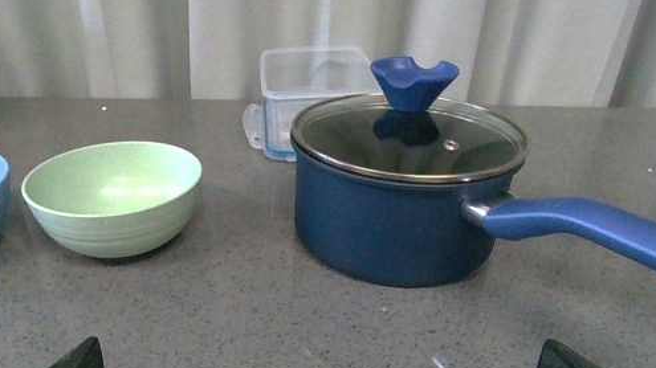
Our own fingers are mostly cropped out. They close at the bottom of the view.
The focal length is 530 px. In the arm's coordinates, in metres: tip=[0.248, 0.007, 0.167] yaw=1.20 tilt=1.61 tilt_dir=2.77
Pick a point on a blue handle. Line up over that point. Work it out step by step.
Blue handle: at (635, 237)
Spot straight below the gripper: below the picture
Error right in the picture ≈ 0.166 m
Error up in the picture ≈ 0.143 m
Picture right, in the arm's axes = (cos(yaw), sin(yaw)) = (cos(1.20), sin(1.20)) = (0.362, 0.932)
Picture up, in the arm's axes = (-sin(yaw), cos(yaw)) = (-0.932, 0.362)
Move = error right × picture right + error up × picture up = 0.166 × (0.362, 0.932) + 0.143 × (-0.932, 0.362) = (-0.073, 0.206) m
Goal = tip + move = (0.248, 0.007) + (-0.073, 0.206) = (0.175, 0.213) m
Distance to move = √((-0.073)² + 0.206²) = 0.219 m
Lined up to begin with (within 0.02 m)? 0.219 ≥ 0.02, so no
